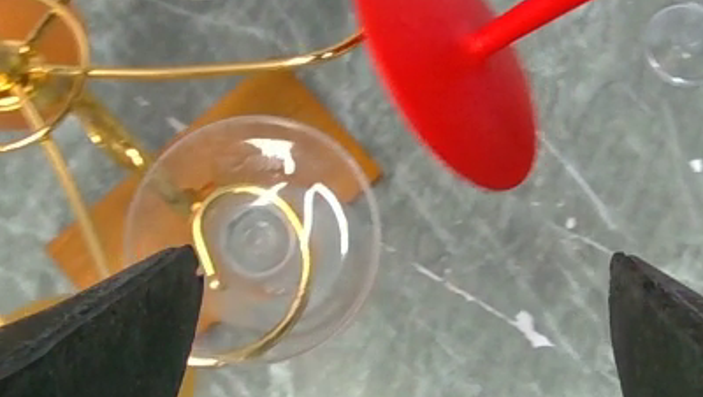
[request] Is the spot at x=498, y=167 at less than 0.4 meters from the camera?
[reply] yes
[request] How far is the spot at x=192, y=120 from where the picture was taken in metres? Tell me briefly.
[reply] About 0.58 meters.
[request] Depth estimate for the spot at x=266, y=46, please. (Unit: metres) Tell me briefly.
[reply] Approximately 0.59 meters.
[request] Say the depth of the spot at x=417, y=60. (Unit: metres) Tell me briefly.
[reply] Looks like 0.18 meters.
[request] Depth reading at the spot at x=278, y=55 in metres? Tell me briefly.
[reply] The spot at x=278, y=55 sits about 0.59 meters away.
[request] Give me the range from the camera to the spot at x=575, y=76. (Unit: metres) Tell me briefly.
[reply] Approximately 0.57 meters.
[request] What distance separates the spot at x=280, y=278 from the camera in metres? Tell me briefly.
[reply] Roughly 0.22 meters.
